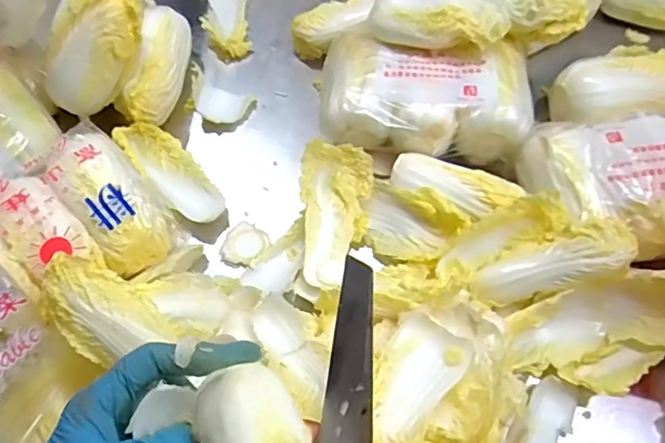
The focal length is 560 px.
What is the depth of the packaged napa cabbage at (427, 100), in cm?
53.5
